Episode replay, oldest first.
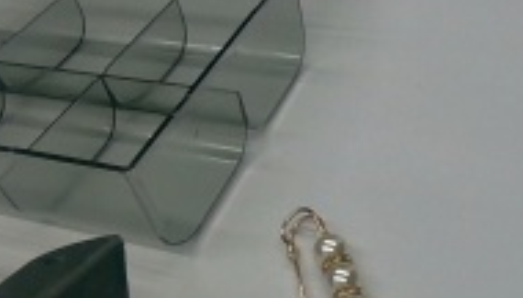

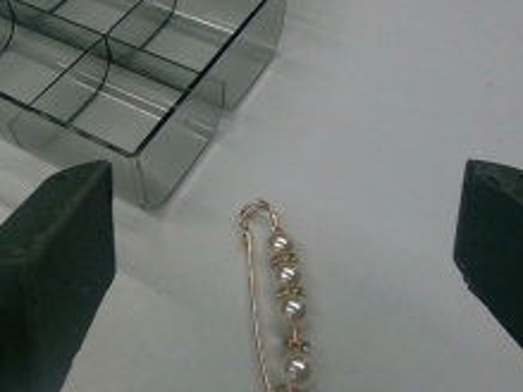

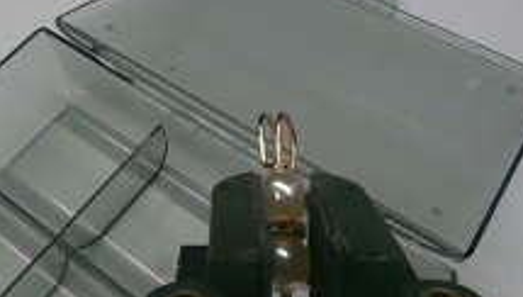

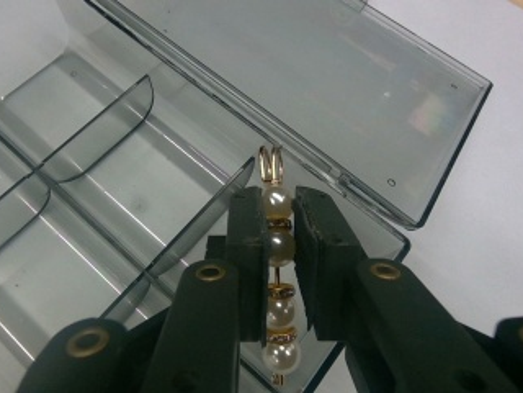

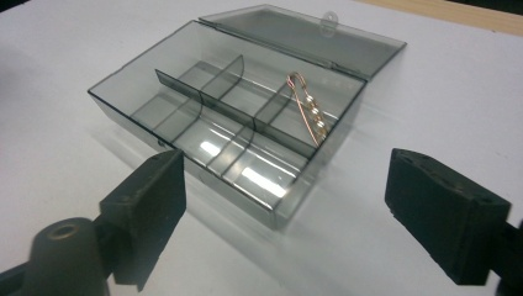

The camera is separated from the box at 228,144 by 22.3 cm.
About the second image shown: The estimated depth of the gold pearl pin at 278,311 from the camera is 18.8 cm.
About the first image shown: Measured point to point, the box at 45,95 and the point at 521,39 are 20.8 cm apart.
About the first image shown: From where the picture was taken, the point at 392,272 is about 18.4 cm away.
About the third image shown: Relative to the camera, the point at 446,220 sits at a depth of 21.2 cm.
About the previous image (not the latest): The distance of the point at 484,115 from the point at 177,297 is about 19.0 cm.
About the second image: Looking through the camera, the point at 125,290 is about 18.8 cm away.
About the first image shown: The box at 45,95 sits 27.7 cm from the camera.
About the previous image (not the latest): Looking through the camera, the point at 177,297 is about 6.2 cm away.
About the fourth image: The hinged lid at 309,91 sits 18.3 cm from the camera.
